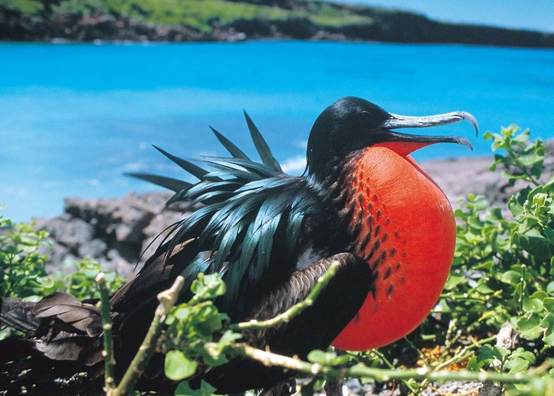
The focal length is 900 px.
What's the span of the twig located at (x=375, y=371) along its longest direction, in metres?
It comes to about 0.287 m.
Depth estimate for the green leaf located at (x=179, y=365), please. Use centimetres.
87.5 cm, roughly.
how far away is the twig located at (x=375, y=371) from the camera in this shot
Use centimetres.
Roughly 84.9 cm from the viewpoint.
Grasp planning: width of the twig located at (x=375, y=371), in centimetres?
1.1 cm or so.
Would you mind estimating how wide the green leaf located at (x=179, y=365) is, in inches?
1.1 in, roughly.
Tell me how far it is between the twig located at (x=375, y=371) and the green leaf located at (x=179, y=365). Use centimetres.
It's about 18.9 cm.
